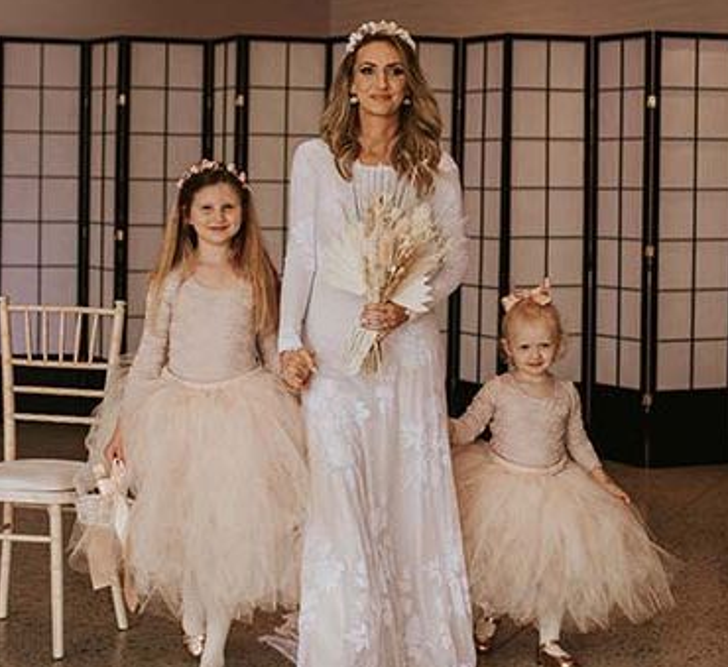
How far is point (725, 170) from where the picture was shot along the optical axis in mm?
8773

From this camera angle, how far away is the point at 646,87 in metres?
8.71

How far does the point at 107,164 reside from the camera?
10.0 metres

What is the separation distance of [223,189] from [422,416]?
2.60ft

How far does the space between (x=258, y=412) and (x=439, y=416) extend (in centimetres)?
44

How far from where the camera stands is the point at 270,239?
33.9 feet

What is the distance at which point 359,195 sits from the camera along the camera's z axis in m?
4.48

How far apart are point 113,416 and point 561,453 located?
1.17 metres

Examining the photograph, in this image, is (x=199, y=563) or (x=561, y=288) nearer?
(x=199, y=563)

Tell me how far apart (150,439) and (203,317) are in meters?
0.35

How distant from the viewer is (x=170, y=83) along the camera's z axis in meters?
9.88

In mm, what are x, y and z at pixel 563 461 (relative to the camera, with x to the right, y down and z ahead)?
(521, 334, 4832)

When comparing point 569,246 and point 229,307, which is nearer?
point 229,307

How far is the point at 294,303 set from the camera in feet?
14.7

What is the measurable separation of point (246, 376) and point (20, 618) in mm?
1179

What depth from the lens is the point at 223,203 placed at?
4.74 meters

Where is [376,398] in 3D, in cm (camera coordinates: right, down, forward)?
(3, 16, 445)

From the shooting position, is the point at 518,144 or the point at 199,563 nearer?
the point at 199,563

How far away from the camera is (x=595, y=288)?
8962 mm

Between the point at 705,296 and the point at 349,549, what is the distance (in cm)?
483

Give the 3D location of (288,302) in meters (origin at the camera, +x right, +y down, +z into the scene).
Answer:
(-0.18, -0.08, 4.49)
